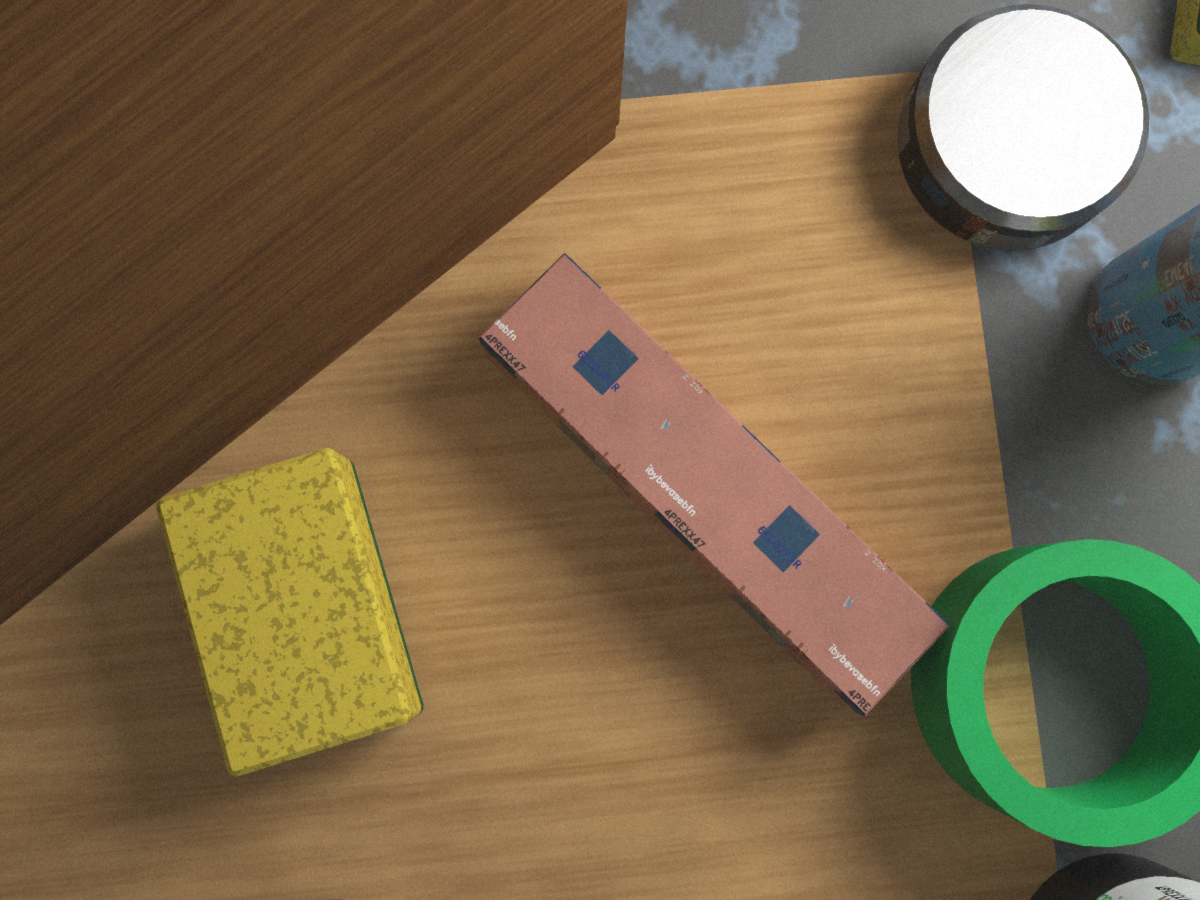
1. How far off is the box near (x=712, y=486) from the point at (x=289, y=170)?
about 0.187 metres
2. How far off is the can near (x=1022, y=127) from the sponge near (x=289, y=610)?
about 0.308 metres
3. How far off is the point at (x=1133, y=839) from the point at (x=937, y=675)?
about 0.080 metres
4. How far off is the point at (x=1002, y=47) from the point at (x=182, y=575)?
about 0.343 metres
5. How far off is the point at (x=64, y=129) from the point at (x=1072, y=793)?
about 0.388 metres
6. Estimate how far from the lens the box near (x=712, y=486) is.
about 0.445 metres
